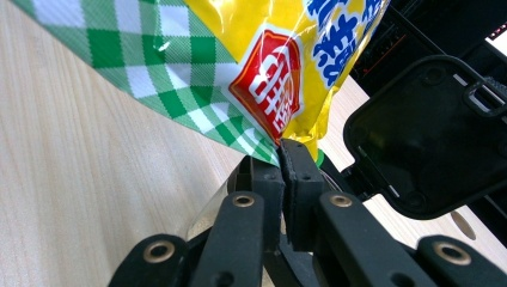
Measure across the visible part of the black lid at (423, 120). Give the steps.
True size ≈ 7.6 cm
Opposite edges: (403, 73), (459, 205)
Size in pixels = √((459 − 403)² + (205 − 73)²) = 143 px
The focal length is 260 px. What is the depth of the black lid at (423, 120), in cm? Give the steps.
Depth = focal length × true size / size in pixels = 260 × 7.6 / 143 = 13.8 cm
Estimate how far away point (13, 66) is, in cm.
18.9
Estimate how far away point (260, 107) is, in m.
0.085
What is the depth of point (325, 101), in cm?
12.3
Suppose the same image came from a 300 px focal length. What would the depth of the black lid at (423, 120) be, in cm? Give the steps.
Depth = focal length × true size / size in pixels = 300 × 7.6 / 143 = 15.9 cm
